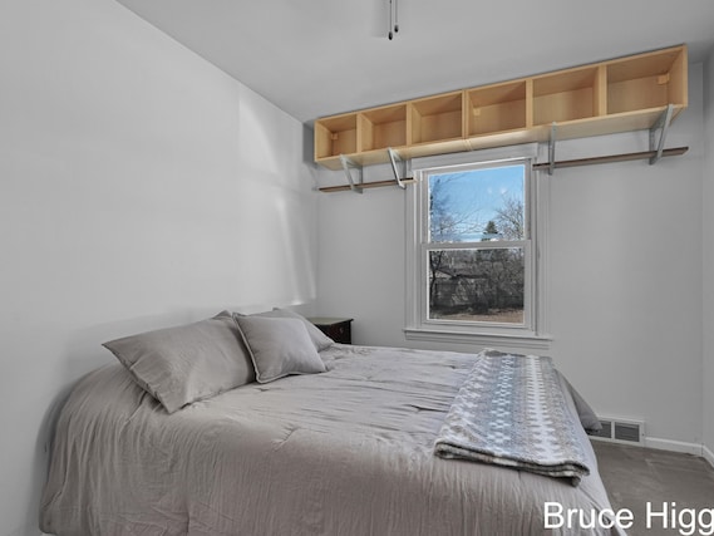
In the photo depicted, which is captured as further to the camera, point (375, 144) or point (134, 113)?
point (375, 144)

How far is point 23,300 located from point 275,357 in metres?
1.10

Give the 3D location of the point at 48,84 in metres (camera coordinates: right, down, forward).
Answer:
(-1.38, -0.82, 1.82)

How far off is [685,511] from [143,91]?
3635mm

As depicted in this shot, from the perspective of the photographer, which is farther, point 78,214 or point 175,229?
point 175,229

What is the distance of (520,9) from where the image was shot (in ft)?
6.77

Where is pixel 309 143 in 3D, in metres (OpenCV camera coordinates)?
(-0.44, -1.17, 3.73)

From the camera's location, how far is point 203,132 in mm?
2596

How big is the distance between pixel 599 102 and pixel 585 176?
0.54m

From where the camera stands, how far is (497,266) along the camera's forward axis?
3196mm

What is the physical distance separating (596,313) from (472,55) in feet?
6.54

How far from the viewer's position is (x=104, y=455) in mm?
1581

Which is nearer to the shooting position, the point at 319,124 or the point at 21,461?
the point at 21,461

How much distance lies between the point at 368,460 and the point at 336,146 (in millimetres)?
3093

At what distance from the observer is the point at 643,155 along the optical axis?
8.48 feet

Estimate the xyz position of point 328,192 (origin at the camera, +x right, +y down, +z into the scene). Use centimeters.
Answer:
(-27, -72, 379)

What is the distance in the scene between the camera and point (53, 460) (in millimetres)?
1725

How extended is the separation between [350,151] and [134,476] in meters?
2.96

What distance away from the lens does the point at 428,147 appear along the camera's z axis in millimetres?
3113

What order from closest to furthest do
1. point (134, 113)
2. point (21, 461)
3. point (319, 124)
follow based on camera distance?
point (21, 461) → point (134, 113) → point (319, 124)

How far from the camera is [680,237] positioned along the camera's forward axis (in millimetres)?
2591

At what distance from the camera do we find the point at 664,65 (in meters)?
2.49

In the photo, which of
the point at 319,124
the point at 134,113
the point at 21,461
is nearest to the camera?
the point at 21,461
